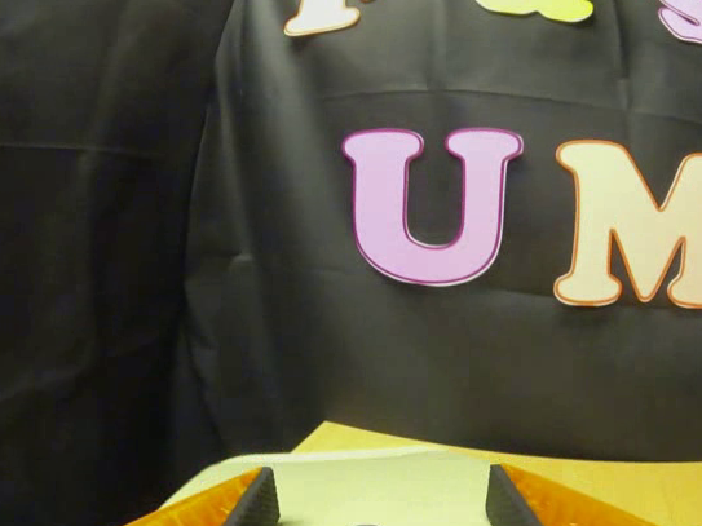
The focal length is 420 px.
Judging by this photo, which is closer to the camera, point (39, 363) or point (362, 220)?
point (39, 363)

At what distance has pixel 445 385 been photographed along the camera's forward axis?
671 mm

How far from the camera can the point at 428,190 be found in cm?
65.5

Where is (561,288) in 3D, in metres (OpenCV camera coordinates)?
(0.332, 0.043, 0.583)

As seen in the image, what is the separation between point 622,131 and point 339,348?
663 mm

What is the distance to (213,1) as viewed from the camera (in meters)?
0.694

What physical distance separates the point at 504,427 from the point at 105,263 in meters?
0.764

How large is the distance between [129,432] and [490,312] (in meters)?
0.716

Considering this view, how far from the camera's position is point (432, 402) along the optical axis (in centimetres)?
68.4

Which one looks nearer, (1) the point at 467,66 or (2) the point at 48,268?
(2) the point at 48,268

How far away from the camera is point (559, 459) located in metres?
0.584

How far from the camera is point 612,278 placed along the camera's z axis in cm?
54.8

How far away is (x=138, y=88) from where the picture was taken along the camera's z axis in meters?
0.588

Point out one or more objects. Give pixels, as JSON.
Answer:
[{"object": "lid", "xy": [366, 524]}]

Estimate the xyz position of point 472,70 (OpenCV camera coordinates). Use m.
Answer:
(0.199, -0.380, 0.608)

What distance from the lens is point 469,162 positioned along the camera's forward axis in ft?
2.039

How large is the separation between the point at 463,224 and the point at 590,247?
0.210m
